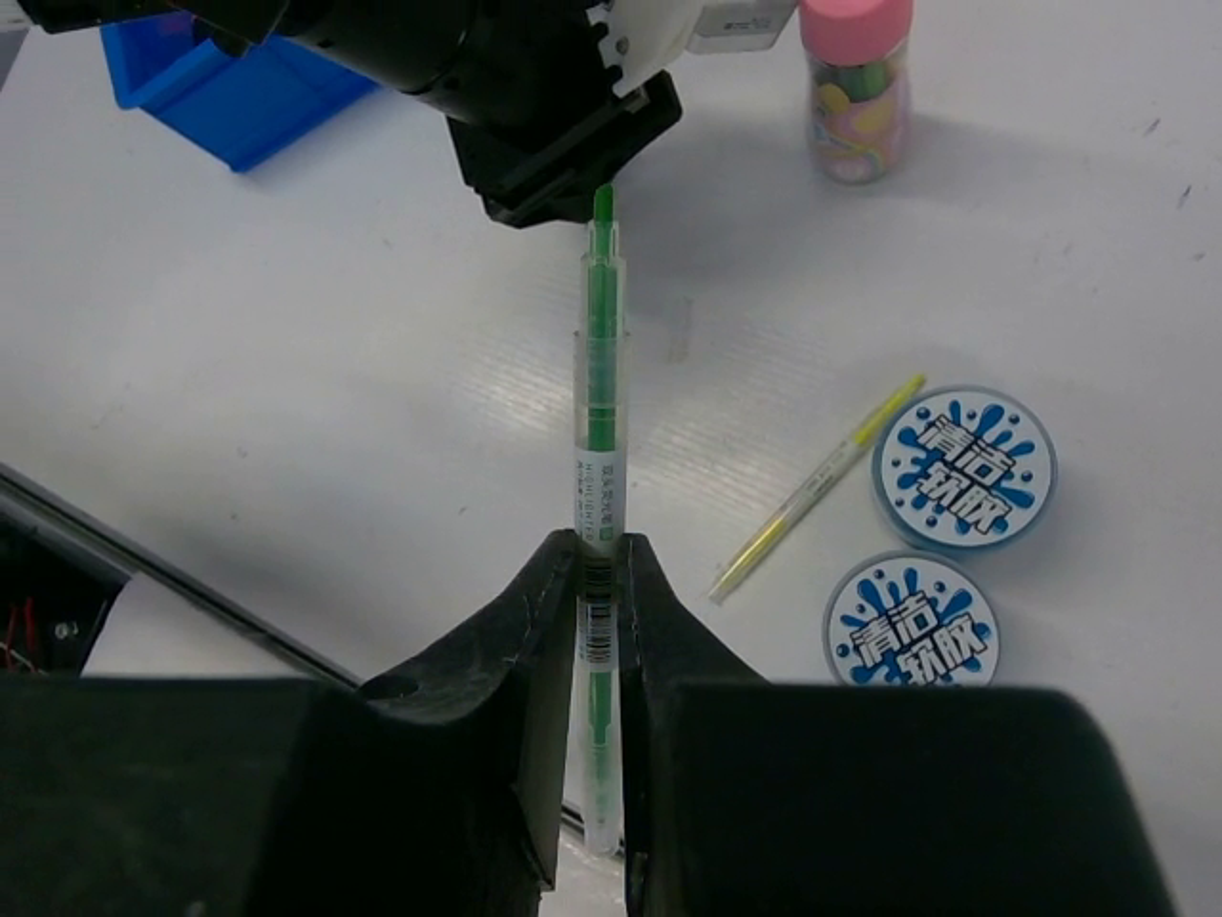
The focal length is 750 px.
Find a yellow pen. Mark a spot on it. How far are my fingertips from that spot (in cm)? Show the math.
Where the fingertips would meet: at (598, 549), depth ≈ 14.9 cm
Yellow pen: at (818, 488), depth ≈ 35.5 cm
Forward = object depth − fingertip depth = 35.5 − 14.9 = 20.6 cm
Right of the fingertips ≈ 9.6 cm
Down from the fingertips ≈ -0.2 cm
Total distance = √(forward² + right² + down²) = √(20.6² + 9.6² + (-0.2)²) = 22.7 cm
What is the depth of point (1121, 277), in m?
0.331
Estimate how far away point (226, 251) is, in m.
0.500
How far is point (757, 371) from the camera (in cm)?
37.5
